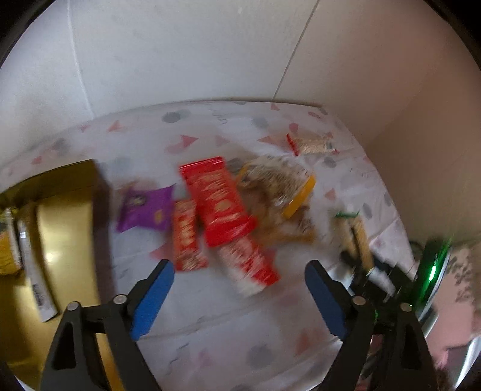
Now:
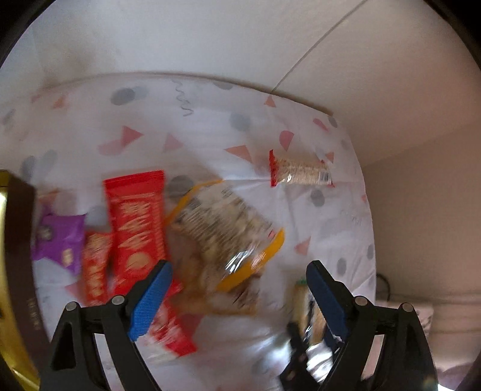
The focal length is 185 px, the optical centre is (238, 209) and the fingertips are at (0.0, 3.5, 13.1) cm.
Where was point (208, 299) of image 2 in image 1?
[278, 228]
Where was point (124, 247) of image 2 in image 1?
[210, 199]
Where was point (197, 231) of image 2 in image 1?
[260, 177]
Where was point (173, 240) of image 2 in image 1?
[241, 196]
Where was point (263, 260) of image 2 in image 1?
[305, 192]
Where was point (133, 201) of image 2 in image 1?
[207, 174]
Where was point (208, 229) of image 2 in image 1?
[267, 174]
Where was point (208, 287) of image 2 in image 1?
[275, 220]
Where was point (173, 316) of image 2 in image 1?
[256, 247]
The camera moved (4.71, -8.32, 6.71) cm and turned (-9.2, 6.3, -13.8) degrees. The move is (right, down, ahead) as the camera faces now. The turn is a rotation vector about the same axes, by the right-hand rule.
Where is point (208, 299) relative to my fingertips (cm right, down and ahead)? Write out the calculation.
In image 1: (278, 228)
Lens distortion: too large to triangulate
Depth by eye ≈ 14.9 cm
Right of the camera ≈ -2.7 cm
Down from the camera ≈ 8.0 cm
Offset = (right, down, depth) - fingertips = (-2.7, 8.0, 14.9) - (0.0, 3.5, 13.1) = (-2.7, 4.5, 1.8) cm
Is that point where the fingertips would close? no
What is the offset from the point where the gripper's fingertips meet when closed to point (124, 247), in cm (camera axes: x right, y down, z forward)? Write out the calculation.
In image 1: (210, 199)
Lens distortion: significant, but it mostly cancels in the depth
Without the rotation = (210, 199) rotated by (9.2, -6.3, 13.8) degrees = (195, 159)
Shift in y = 159 - 247 = -88 px
Pixels from centre = 159 - 209 = -50 px
Depth = (focal length · move down - pixels from centre · move ahead) / shift = (185 · (-8.32) - (-50) · 6.71) / (-88) = (-1539.2 - (-335.5)) / (-88) = -1203.7 / (-88) = 13.7 cm
Right of the camera ≈ -10.1 cm
Down from the camera ≈ 3.3 cm
Offset = (right, down, depth) - fingertips = (-10.1, 3.3, 13.7) - (0.0, 3.5, 13.1) = (-10.1, -0.2, 0.6) cm
Is that point where the fingertips would close? no
